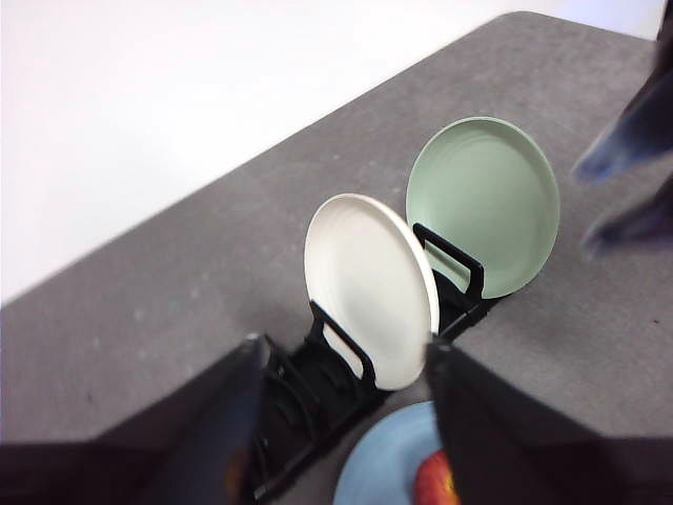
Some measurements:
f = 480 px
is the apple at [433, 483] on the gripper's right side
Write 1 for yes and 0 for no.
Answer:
1
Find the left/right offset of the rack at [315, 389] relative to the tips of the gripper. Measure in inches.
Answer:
left: 1.2
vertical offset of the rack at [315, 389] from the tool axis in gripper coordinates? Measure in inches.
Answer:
down: 9.9
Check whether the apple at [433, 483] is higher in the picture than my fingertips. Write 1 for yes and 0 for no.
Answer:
0
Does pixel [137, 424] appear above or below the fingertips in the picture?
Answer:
below
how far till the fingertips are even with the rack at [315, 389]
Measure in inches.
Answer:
12.8
